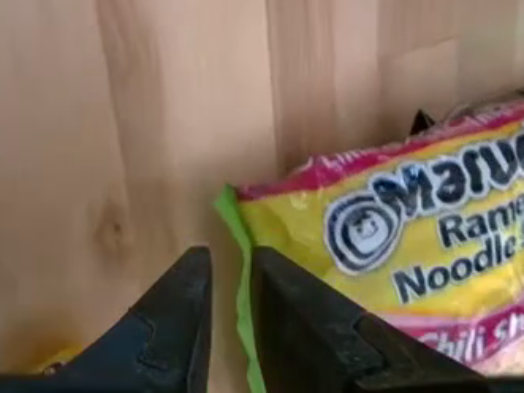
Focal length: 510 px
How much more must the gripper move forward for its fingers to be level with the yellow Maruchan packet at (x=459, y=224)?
0.024 metres
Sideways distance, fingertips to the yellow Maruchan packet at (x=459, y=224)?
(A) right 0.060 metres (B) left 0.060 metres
A
